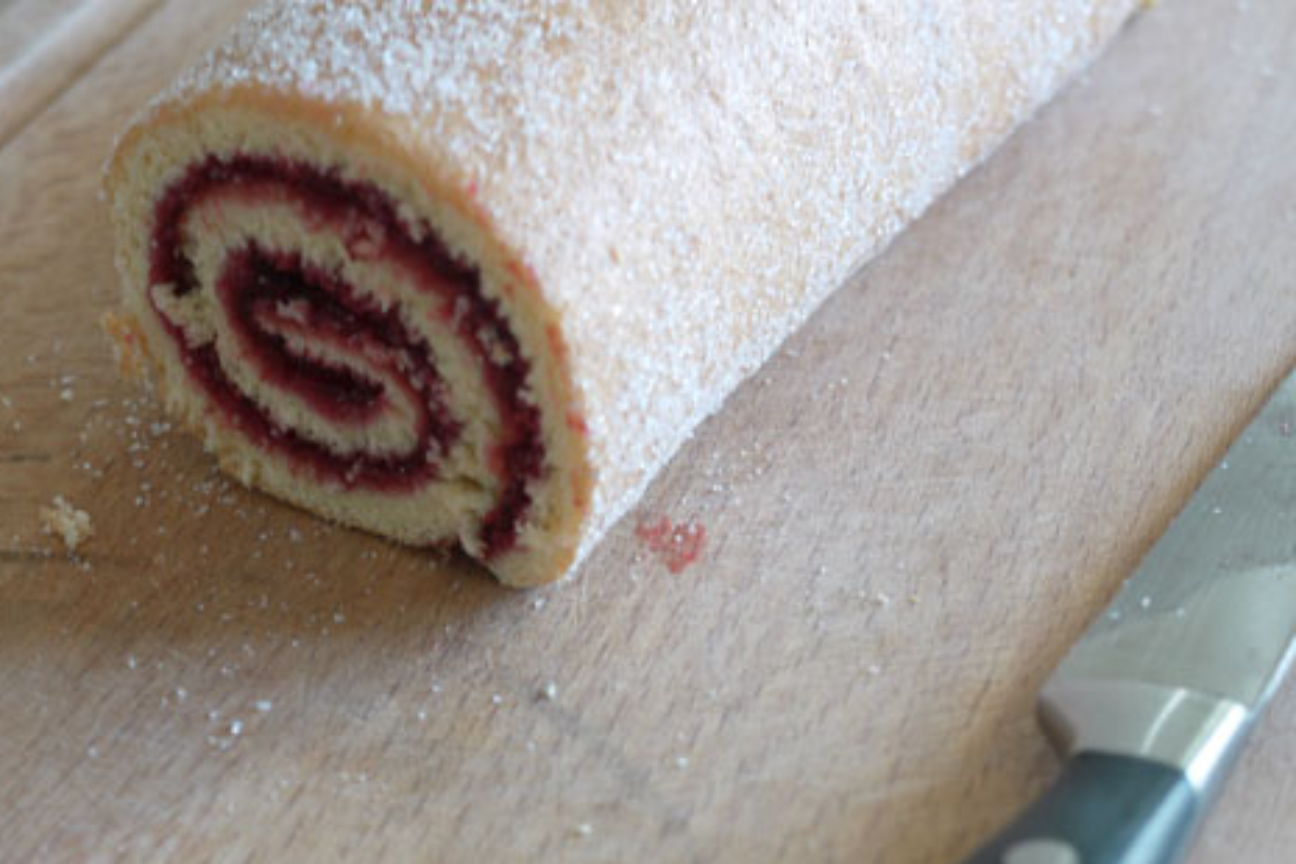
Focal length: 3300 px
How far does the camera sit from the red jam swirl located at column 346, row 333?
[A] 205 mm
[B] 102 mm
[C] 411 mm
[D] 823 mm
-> [C] 411 mm
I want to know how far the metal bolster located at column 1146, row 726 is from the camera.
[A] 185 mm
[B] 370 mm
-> [B] 370 mm
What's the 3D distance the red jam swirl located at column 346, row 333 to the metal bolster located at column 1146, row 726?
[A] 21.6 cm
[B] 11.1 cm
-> [B] 11.1 cm
